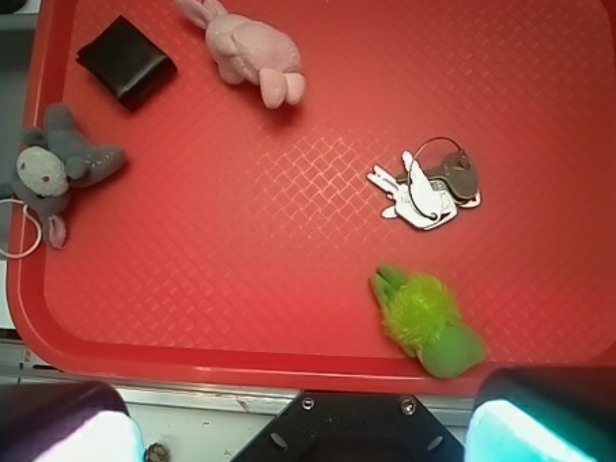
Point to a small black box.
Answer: (127, 59)
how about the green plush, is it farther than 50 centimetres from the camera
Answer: no
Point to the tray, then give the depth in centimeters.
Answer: (283, 310), 28.8 centimetres
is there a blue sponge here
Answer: no
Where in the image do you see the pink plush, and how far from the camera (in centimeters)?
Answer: (246, 48), 27.7 centimetres
